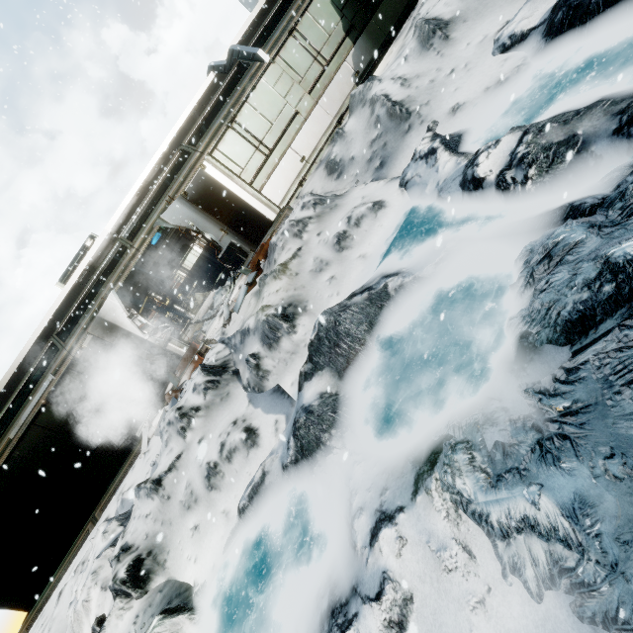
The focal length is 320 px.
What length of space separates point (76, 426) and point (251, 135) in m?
10.2

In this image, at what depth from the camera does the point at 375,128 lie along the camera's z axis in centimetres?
758

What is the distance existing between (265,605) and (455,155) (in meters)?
6.75

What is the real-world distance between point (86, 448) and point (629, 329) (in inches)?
475

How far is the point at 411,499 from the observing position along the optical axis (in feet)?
8.56

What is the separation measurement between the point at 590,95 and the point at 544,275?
2.70 meters

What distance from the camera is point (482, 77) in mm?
5773

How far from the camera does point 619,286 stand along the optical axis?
6.56ft

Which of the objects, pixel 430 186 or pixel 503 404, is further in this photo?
pixel 430 186

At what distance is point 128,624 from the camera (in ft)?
15.6

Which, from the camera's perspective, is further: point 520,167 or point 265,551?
point 265,551

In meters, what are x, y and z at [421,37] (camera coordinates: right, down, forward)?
(2.48, -6.59, 7.46)

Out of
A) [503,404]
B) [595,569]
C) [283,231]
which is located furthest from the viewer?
[283,231]

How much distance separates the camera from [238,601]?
13.9 ft

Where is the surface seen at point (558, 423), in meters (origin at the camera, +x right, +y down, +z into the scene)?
(1.58, 0.70, 2.07)

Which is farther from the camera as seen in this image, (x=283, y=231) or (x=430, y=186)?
(x=283, y=231)

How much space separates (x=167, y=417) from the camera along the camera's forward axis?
262 inches

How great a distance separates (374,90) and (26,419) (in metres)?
13.2

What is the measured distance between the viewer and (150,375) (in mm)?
9945

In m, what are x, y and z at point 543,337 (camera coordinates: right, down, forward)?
(1.74, 0.16, 2.43)

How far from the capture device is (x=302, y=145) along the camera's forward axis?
1052 centimetres

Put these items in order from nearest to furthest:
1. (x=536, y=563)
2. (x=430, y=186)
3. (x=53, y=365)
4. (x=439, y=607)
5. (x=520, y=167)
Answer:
(x=536, y=563)
(x=439, y=607)
(x=520, y=167)
(x=430, y=186)
(x=53, y=365)

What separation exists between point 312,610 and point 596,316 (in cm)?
353
